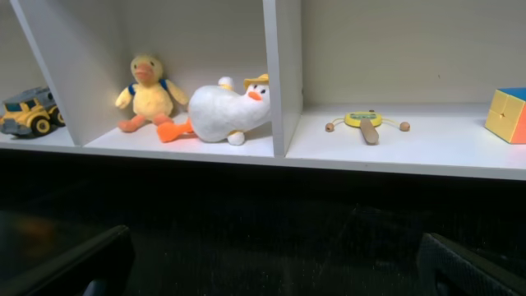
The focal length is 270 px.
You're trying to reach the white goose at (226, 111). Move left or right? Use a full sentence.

In the photo, the white goose at (226, 111) is found to the left of the gripper.

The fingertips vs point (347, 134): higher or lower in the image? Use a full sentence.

In the image, the fingertips appear lower than point (347, 134).

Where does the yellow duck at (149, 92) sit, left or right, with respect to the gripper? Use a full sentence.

Relative to the gripper, the yellow duck at (149, 92) is on the left.

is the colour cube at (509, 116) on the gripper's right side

Yes

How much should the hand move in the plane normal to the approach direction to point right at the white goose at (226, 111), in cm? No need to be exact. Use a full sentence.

The sideways and vertical offset from the gripper's axis to the white goose at (226, 111) is 5 cm left and 5 cm down.

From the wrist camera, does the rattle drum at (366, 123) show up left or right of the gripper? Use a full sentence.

Measured against the claw, the rattle drum at (366, 123) lies right.

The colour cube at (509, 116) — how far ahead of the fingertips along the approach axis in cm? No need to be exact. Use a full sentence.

Measured along the approach axis, the fingertips are short of the colour cube at (509, 116) by 22 cm.

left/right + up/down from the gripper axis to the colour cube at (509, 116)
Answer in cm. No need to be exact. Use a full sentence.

In the gripper frame, pointing the fingers straight at the colour cube at (509, 116) calls for a shift of 28 cm right and 4 cm down.

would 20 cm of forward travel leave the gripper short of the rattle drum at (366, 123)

Yes

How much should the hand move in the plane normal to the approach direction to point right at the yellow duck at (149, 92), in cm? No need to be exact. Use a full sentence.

To line the gripper up with the yellow duck at (149, 92) in its own frame, it should move 20 cm left and 5 cm down.

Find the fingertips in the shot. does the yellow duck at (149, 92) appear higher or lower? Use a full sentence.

In the shot, the yellow duck at (149, 92) appears higher than the fingertips.

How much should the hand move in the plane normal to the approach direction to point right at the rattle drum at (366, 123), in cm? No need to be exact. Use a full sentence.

To line the gripper up with the rattle drum at (366, 123) in its own frame, it should move 14 cm right and 7 cm down.

